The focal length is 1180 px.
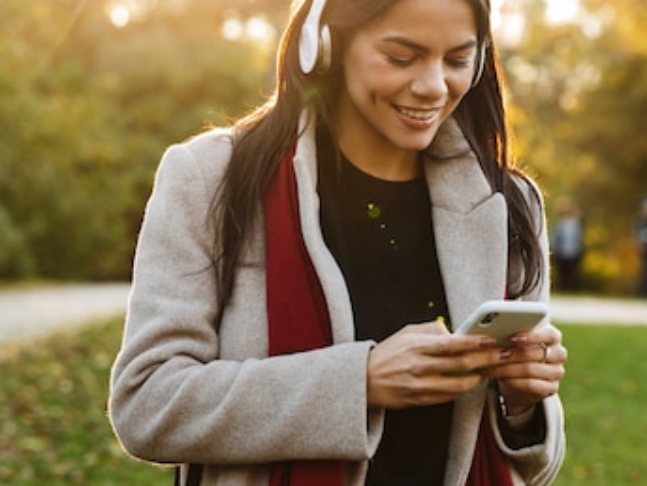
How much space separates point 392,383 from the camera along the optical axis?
191 centimetres

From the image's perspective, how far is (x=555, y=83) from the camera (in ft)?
150

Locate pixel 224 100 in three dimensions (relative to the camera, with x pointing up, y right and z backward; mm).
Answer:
(3944, -2727, -33110)

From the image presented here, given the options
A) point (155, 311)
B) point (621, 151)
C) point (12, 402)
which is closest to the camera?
point (155, 311)

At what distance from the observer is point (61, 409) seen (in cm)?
1006

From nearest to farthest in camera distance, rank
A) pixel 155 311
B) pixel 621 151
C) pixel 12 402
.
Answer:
pixel 155 311 < pixel 12 402 < pixel 621 151

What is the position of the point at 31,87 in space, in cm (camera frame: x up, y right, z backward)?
(340, -639, -2645)

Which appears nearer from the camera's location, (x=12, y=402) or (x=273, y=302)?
(x=273, y=302)

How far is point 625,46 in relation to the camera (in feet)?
103

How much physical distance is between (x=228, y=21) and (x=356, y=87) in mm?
37474

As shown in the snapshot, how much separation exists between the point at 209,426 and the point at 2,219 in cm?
2321

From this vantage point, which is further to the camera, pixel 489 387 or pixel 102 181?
pixel 102 181

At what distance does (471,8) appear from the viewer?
2.08 meters

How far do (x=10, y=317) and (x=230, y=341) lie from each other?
15.1m

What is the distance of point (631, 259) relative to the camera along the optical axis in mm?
36314

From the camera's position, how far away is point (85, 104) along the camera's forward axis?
1113 inches

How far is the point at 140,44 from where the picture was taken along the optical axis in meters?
33.0

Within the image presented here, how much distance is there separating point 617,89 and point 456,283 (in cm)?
3169

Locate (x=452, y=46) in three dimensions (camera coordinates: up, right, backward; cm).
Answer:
(35, 23, -207)

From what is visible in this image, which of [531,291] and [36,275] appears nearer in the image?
[531,291]

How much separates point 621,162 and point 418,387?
3205 cm

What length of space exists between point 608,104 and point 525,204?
31.3 m

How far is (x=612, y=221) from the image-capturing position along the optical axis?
33.9m
